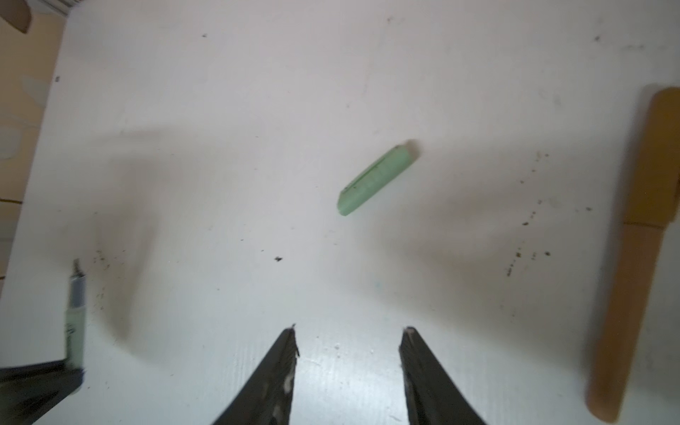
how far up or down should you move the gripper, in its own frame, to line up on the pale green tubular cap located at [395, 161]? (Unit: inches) Up by 1.7 inches.
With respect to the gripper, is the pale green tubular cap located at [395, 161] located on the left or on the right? Right.
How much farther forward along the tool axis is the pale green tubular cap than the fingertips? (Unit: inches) ~3.8 inches.
